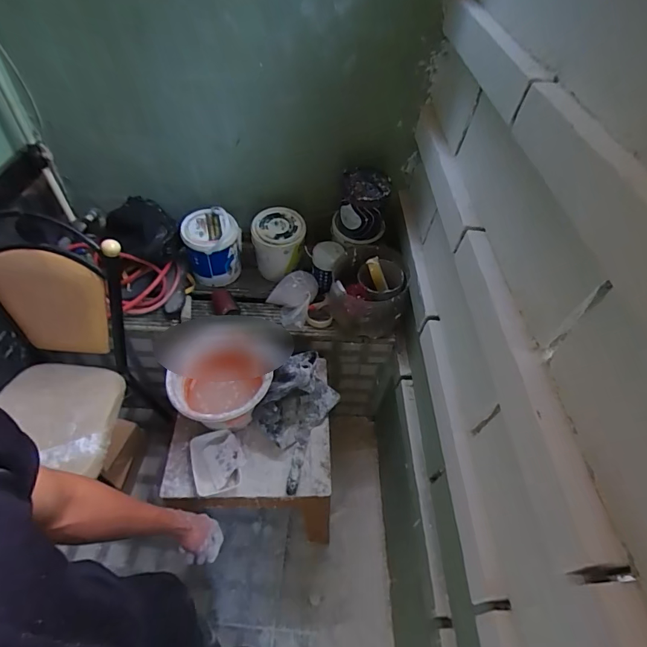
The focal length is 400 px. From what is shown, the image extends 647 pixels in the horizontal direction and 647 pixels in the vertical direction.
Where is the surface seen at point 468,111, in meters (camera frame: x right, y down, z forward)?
(0.315, -0.459, 0.868)

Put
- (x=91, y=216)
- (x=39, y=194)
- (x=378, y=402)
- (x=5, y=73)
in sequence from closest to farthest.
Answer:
(x=5, y=73) < (x=39, y=194) < (x=91, y=216) < (x=378, y=402)

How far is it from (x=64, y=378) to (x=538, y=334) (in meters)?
1.199

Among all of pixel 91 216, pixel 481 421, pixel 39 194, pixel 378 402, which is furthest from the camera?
pixel 378 402

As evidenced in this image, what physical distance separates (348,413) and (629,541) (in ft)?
3.933

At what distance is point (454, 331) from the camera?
97.2 cm

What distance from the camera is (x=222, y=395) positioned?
111.6cm

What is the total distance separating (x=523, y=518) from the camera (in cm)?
66.4

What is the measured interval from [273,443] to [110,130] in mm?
1147

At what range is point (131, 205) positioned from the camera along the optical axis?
131.9cm

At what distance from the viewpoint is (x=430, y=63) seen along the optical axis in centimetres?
98.7

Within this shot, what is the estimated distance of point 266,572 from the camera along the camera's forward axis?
4.294ft

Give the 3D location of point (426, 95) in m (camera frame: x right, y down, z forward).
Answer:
(0.274, -0.609, 1.066)

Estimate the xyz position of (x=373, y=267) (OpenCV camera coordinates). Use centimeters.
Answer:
(14.9, -16.9, 119.6)

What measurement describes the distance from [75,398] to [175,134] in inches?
33.77

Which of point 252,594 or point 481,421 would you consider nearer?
point 481,421

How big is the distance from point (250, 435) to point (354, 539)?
0.565 meters

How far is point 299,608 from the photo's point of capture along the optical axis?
1.249 m

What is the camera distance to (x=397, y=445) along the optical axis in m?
1.526

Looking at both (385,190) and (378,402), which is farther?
(378,402)

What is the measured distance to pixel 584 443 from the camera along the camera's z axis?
20.41 inches

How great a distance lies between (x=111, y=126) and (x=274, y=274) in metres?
0.715

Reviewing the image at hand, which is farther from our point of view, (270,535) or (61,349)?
(270,535)
